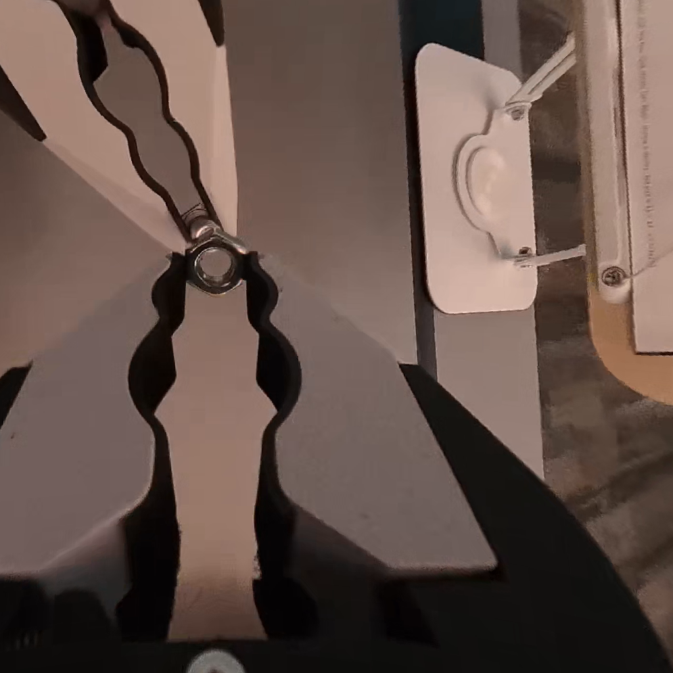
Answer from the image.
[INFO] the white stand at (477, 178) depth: 500 mm.
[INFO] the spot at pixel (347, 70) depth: 405 mm.
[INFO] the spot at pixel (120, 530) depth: 65 mm.
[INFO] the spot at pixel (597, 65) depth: 352 mm.
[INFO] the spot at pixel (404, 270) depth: 446 mm.
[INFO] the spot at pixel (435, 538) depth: 72 mm.
